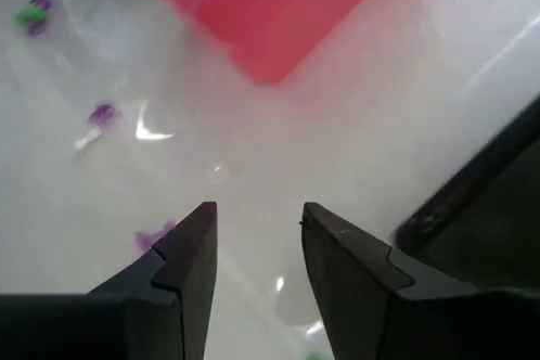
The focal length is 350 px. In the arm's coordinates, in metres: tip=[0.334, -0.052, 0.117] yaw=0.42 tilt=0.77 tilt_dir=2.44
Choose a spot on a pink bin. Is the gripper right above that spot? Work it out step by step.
Pink bin: at (275, 23)
Going straight down, the gripper lands at: (328, 250)
Gap right in the picture ≈ -0.008 m
Gap up in the picture ≈ 0.114 m
Picture right, in the arm's axes = (cos(yaw), sin(yaw)) = (cos(0.42), sin(0.42)) = (0.913, 0.408)
Picture up, in the arm's axes = (-sin(yaw), cos(yaw)) = (-0.408, 0.913)
Move = gap right * picture right + gap up * picture up = -0.008 * (0.913, 0.408) + 0.114 * (-0.408, 0.913) = (-0.054, 0.101) m
Target = tip + move = (0.334, -0.052) + (-0.054, 0.101) = (0.280, 0.049) m
Length of the move = sqrt((-0.054)^2 + 0.101^2) = 0.115 m
Lined up (within 0.02 m)? 0.115 >= 0.02, so no
